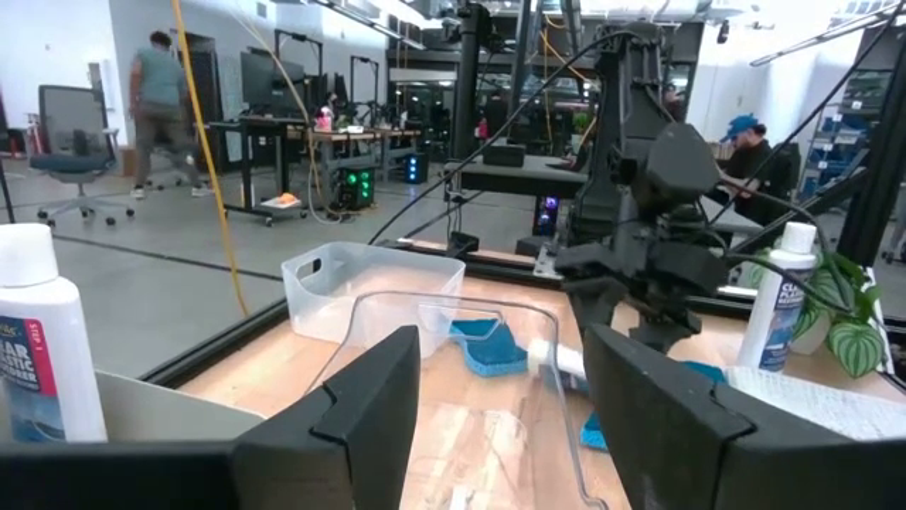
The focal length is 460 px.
Which side of the white bottle at column 46, row 353, right or left from the camera's view, is nearer to the wavy blue sponge at column 496, row 356 for a hand to reach in? Answer: right
Suppose the white bottle at column 46, row 353 gets nudged to the right in the picture; would it end up more centred? Answer: yes
